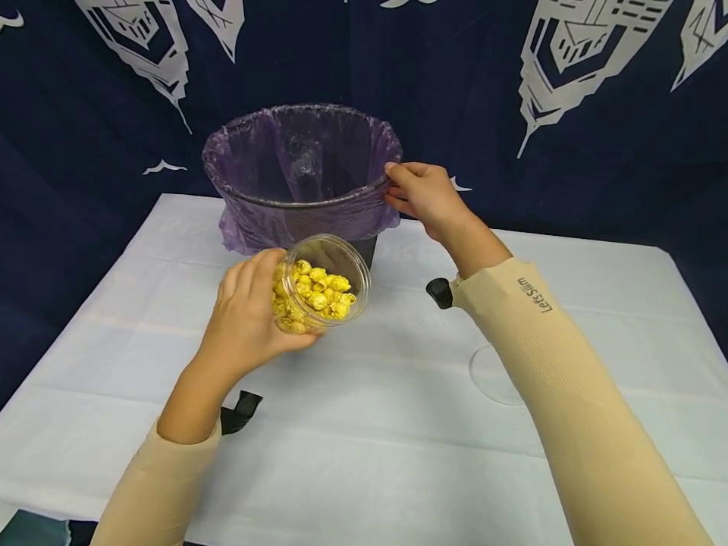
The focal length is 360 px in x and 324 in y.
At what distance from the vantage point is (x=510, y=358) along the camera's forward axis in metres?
0.30

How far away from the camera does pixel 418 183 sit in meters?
0.36

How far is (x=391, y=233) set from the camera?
717 millimetres

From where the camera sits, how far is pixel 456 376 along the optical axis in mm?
528

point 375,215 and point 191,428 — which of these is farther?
point 375,215

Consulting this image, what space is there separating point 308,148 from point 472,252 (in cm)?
33.2

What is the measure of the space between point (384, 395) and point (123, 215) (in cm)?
57.1

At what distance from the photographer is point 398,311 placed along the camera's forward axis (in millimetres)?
598

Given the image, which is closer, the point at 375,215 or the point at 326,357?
the point at 375,215

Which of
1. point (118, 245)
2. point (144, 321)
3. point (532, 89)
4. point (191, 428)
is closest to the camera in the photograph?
point (191, 428)

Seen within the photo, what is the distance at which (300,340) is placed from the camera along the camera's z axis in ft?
1.13

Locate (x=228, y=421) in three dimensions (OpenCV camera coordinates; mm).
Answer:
(-139, 169, 364)

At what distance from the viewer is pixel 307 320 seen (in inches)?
14.69

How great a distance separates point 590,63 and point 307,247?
42.8 centimetres

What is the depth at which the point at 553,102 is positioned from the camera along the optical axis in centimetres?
51.2

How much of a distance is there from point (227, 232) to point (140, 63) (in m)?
0.31

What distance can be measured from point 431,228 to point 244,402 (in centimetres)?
28.3

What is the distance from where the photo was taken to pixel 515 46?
18.81 inches

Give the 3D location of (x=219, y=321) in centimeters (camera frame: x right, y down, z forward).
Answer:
(-13.1, 4.8, 32.0)

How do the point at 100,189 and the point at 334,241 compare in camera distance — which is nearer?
the point at 334,241

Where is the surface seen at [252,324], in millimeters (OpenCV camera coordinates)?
(-97, 50, 311)

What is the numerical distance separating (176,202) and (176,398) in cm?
57.1

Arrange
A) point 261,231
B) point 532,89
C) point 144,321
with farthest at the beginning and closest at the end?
point 144,321 → point 532,89 → point 261,231
